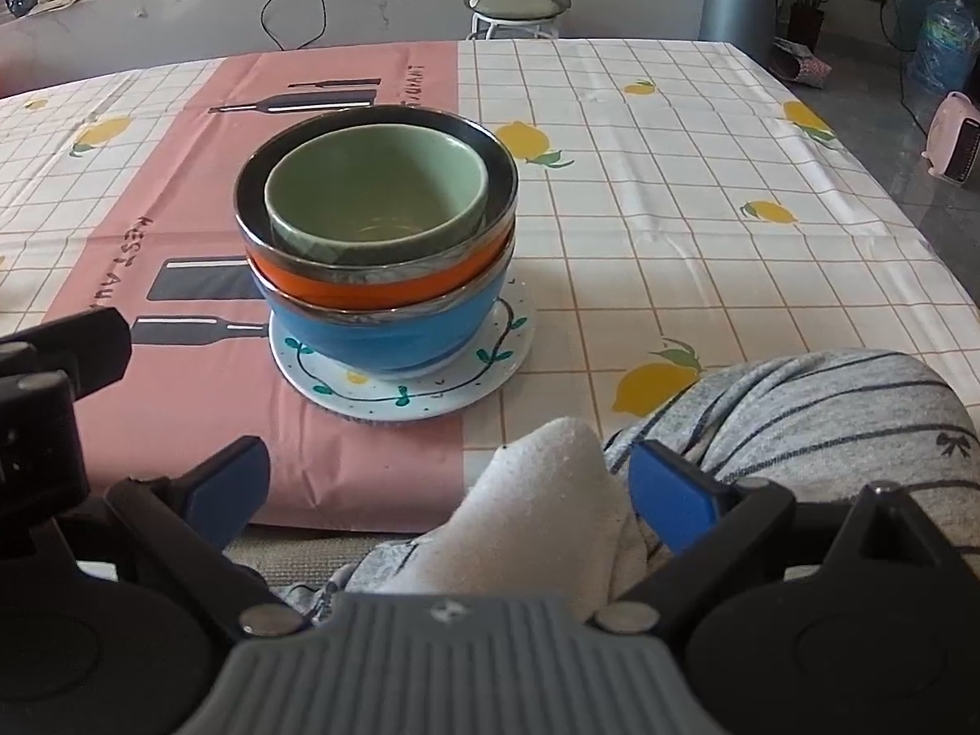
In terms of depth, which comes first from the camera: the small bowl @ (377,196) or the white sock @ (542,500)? The white sock is in front.
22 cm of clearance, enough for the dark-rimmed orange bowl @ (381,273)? yes
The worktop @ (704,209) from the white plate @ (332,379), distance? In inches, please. ~12.4 in
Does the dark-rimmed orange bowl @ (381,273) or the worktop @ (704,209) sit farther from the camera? The worktop is the farther one.
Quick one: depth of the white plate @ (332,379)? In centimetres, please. Depth: 29.7 cm.
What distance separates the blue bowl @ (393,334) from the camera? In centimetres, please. Its depth is about 24.5 cm.
